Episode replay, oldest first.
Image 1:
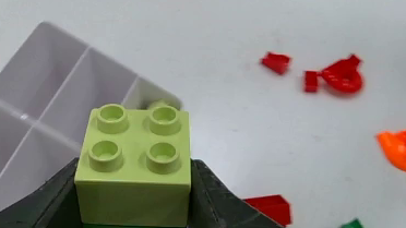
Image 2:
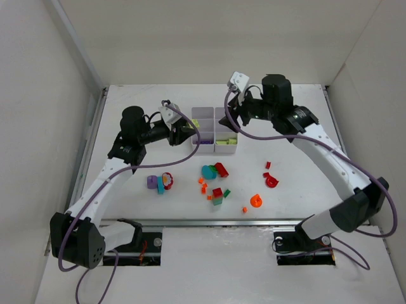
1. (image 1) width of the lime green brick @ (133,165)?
31 mm, roughly.
